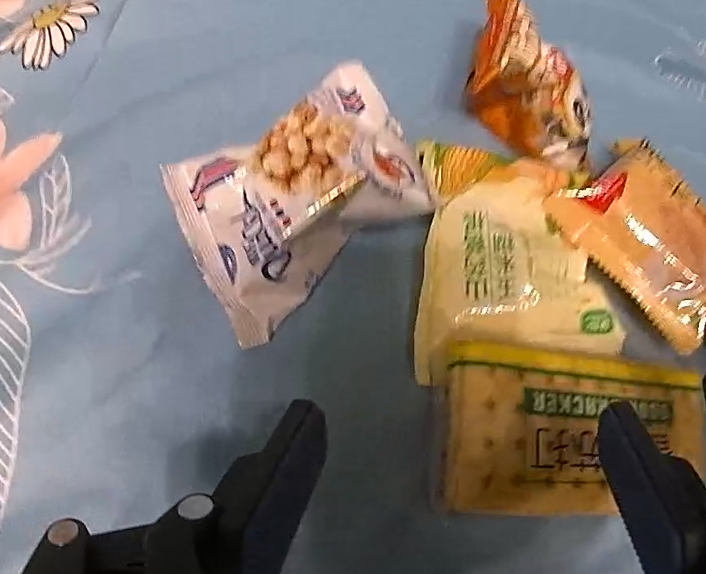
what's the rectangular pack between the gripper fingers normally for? Eating as a snack.
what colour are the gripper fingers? They're black or very dark.
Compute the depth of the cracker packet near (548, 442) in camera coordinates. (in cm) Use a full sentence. The z-distance from the camera to the cracker packet near (548, 442) is 13.4cm.
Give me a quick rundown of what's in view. Several wrapped snacks are lying on a blue cloth with a floral print. They include a white packet with a picture of round nuts or beans, a pack of crackers, a pale yellow-green packet and a couple of orange-toned ones. Two dark gripper fingers reach in from the bottom of the frame.
